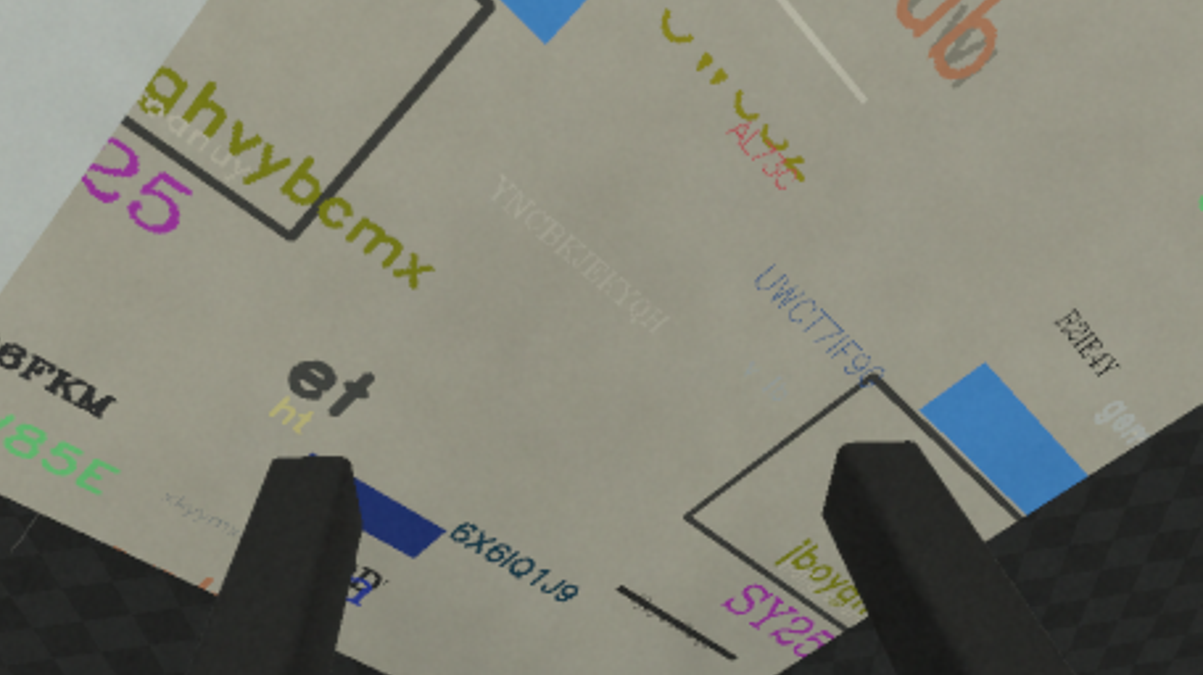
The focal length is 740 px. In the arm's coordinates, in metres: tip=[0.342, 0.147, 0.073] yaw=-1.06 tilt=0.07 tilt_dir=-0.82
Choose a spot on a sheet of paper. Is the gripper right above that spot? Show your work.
Sheet of paper: pixel (631, 220)
Spot straight below the gripper: (565, 358)
Offset right in the picture: about 0.013 m
Offset up in the picture: about 0.029 m
Picture right, in the arm's axes = (cos(yaw), sin(yaw)) = (cos(-1.06), sin(-1.06)) = (0.489, -0.872)
Picture up, in the arm's axes = (-sin(yaw), cos(yaw)) = (0.872, 0.489)
Move = offset right * picture right + offset up * picture up = 0.013 * (0.489, -0.872) + 0.029 * (0.872, 0.489) = (0.032, 0.003) m
Target = tip + move = (0.342, 0.147) + (0.032, 0.003) = (0.374, 0.150) m
Length of the move = sqrt(0.032^2 + 0.003^2) = 0.032 m
Lined up (within 0.02 m)? 0.032 >= 0.02, so no
